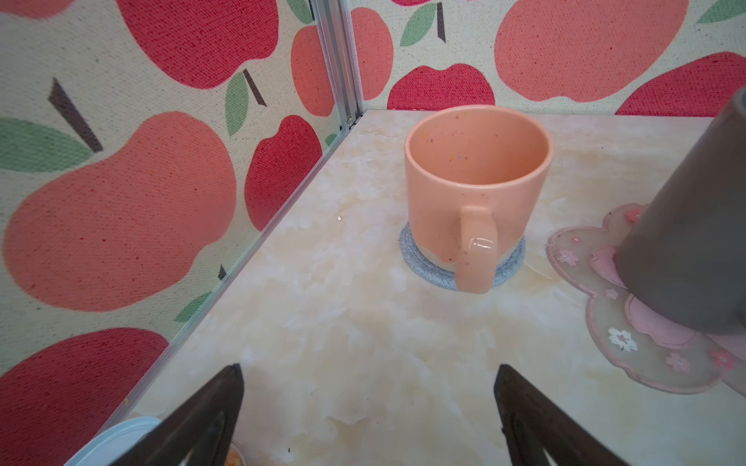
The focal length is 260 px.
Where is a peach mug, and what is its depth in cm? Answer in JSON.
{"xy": [478, 151], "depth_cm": 21.1}
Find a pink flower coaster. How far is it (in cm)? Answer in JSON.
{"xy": [677, 360], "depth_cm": 15.7}
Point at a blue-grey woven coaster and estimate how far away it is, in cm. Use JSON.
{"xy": [426, 269], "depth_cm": 22.3}
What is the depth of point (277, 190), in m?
0.383
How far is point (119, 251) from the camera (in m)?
0.222
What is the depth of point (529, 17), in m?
0.334
